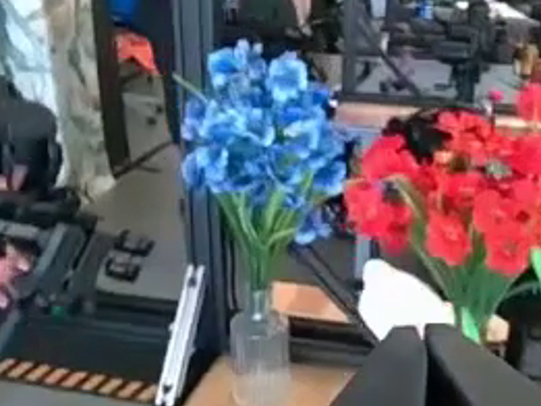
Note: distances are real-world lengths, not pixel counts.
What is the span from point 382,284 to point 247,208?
326 mm

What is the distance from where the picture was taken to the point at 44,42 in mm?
3208

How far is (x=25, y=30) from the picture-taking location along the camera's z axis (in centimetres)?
308.8

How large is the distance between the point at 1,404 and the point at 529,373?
1598 millimetres

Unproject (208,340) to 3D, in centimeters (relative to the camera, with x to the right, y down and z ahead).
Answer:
(-7.0, 15.8, 77.7)

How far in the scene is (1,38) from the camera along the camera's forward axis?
2962 millimetres

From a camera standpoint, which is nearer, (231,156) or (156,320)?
(231,156)

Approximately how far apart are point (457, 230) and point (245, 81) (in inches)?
8.70

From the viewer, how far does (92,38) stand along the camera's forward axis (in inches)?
142.13

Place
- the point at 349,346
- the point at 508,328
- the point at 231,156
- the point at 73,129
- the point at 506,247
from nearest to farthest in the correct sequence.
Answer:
the point at 506,247
the point at 231,156
the point at 508,328
the point at 349,346
the point at 73,129

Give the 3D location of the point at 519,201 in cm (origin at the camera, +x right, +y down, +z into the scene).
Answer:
(17.0, -0.1, 44.6)

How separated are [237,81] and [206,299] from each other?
28.1 cm

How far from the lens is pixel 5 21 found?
2.98m

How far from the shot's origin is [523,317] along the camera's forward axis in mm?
652

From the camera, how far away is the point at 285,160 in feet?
1.83

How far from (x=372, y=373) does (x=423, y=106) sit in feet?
6.55

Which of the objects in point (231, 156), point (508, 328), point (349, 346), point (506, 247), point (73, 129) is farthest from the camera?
point (73, 129)

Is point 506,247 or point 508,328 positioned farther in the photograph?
point 508,328

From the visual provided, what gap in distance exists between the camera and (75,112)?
3.46 m

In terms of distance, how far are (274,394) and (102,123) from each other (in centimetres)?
321.0

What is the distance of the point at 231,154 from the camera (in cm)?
57.1

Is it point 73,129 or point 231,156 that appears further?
point 73,129

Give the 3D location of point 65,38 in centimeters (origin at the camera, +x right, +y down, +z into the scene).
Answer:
(-96.3, -77.9, 337.1)
